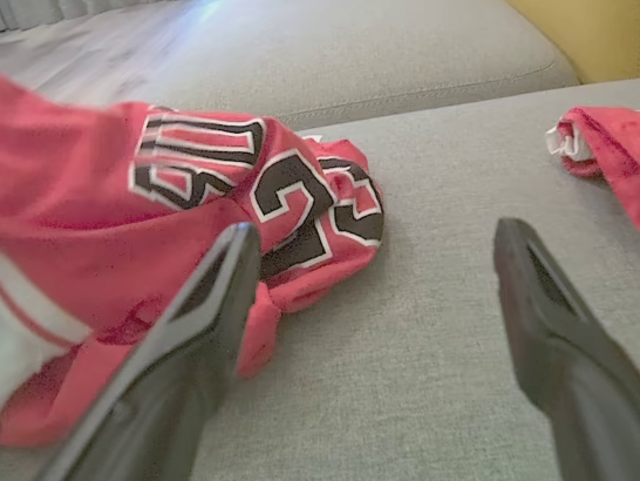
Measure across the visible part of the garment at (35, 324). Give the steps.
Real size ≈ 13.2 cm
Edge pixels: (6, 442), (89, 110)
Size in pixels = sqrt((89 - 6)^2 + (442 - 110)^2) = 342 px
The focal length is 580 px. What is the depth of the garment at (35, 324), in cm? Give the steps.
Depth = focal length * real size / size in pixels = 580 * 13.2 / 342 = 22.4 cm
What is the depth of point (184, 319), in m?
0.084
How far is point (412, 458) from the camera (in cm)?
20.0
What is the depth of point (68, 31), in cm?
327.4
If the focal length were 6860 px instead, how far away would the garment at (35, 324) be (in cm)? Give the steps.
Depth = focal length * real size / size in pixels = 6860 * 13.2 / 342 = 264.8 cm
